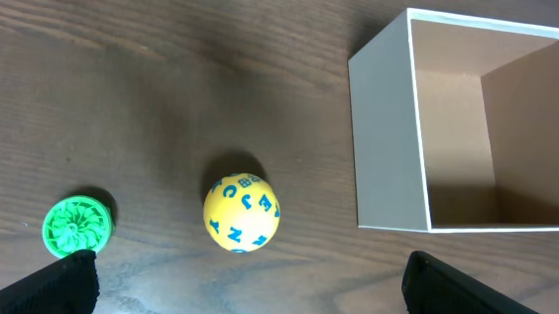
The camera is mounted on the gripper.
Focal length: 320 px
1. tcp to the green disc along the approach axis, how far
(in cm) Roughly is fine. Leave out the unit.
13
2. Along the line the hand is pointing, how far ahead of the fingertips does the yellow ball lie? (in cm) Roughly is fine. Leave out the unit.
14
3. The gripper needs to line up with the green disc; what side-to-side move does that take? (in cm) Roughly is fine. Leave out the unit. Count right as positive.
-13
